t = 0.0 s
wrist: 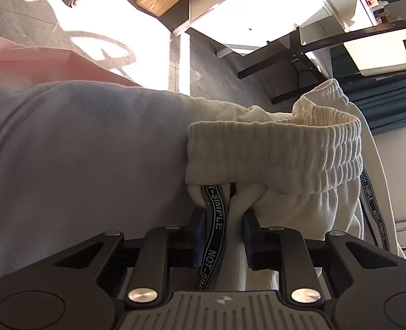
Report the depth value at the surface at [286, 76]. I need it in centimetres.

178.3 cm

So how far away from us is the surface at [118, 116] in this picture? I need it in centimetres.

17.6 cm

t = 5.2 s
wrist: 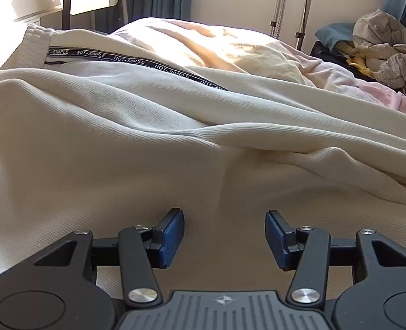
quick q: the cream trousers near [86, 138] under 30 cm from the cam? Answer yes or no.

yes

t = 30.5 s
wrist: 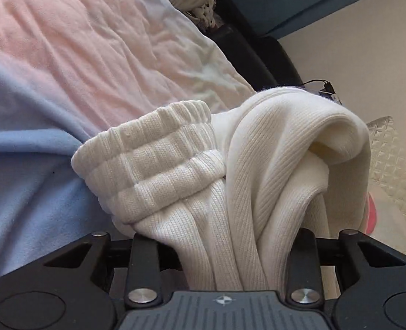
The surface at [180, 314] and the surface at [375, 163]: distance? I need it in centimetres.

125.0 cm

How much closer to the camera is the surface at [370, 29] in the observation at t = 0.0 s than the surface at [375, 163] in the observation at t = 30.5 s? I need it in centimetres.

16.9 cm

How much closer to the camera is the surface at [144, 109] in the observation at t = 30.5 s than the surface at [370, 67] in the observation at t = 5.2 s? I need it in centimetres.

75.0 cm

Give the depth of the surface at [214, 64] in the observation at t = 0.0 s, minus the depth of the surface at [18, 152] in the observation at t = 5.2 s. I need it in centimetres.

113.3 cm

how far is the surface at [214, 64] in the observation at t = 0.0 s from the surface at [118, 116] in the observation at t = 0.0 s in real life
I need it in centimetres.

120.0 cm

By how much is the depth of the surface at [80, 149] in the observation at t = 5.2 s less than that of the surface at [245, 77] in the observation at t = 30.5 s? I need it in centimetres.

93.8 cm

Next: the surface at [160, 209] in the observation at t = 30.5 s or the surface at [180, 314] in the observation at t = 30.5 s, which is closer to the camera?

the surface at [180, 314] in the observation at t = 30.5 s

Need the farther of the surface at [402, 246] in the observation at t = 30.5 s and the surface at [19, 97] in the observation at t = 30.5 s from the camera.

the surface at [402, 246] in the observation at t = 30.5 s

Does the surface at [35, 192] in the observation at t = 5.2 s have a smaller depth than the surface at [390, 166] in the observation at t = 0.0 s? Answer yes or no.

yes

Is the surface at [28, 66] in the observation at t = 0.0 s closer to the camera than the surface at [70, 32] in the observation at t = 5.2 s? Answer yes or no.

yes

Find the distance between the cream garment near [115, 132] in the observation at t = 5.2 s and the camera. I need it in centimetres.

16.1 cm

